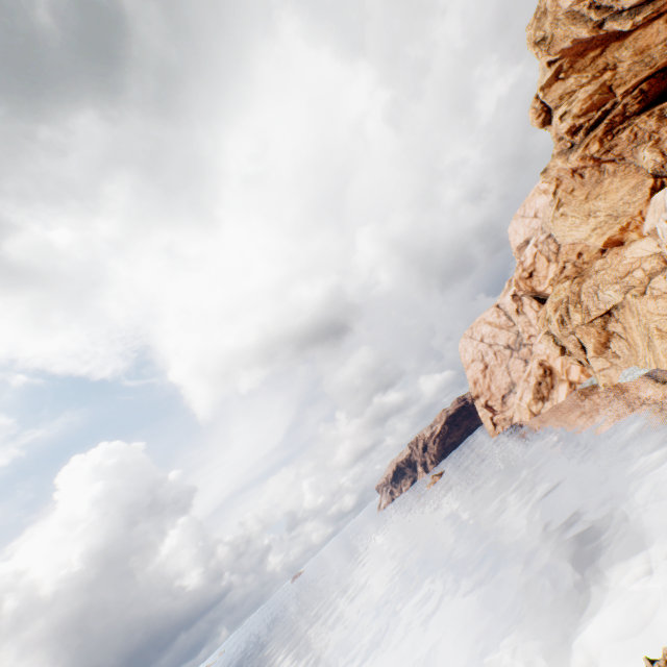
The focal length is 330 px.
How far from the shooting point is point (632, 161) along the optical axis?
131ft

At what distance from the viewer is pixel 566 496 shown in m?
31.0

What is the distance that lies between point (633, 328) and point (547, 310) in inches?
610

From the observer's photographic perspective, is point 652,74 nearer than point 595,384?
Yes

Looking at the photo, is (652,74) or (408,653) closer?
(408,653)

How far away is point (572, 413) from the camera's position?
51969 millimetres

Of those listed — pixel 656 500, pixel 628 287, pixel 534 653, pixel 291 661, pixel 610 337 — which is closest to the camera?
pixel 534 653

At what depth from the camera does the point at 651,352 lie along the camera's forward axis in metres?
40.9

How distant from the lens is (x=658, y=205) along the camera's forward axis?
37.8 metres

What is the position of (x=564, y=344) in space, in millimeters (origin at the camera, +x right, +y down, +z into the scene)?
(40039, 1898, 57844)

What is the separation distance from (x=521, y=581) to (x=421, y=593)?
18.2 m

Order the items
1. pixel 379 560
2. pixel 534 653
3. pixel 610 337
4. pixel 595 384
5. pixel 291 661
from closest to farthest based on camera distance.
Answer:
pixel 534 653, pixel 610 337, pixel 595 384, pixel 291 661, pixel 379 560

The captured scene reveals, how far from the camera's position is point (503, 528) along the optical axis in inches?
1415

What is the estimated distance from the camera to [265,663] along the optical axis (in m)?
78.4

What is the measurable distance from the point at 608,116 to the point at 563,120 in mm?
4234

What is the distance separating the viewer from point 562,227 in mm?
54750

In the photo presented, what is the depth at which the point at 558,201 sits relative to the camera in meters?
52.4

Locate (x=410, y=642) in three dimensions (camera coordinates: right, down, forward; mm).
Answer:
(7138, 28796, 31078)

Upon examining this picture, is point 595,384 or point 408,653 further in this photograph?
point 595,384

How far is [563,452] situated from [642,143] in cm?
3660

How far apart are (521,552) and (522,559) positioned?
1.10m

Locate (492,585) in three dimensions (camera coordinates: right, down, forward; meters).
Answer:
(13.40, 21.21, 28.11)

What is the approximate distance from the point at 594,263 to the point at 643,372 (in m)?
19.4
